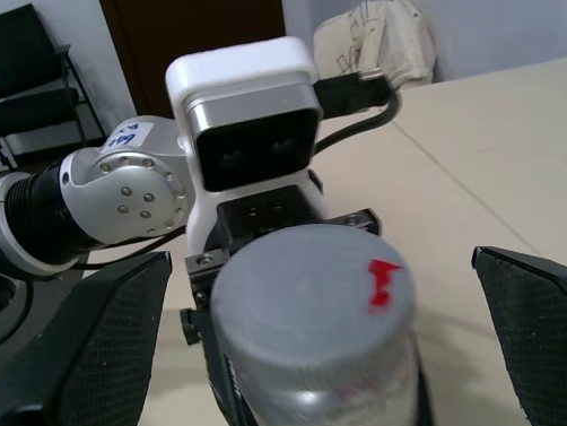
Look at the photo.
nearer the camera? the spot at pixel x=252, y=249 or the grey lid at x=313, y=300
Don't guess: give 'NOT_FOUND' if it isn't shown.
Answer:
The grey lid at x=313, y=300.
Estimate the distance between the camera and the spot at pixel x=188, y=114.
Answer:
13.5 centimetres.
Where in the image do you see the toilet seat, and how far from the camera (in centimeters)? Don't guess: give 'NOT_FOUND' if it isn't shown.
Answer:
NOT_FOUND
Estimate how far from the lens the spot at pixel x=529, y=319 is.
Answer:
8.0 centimetres.
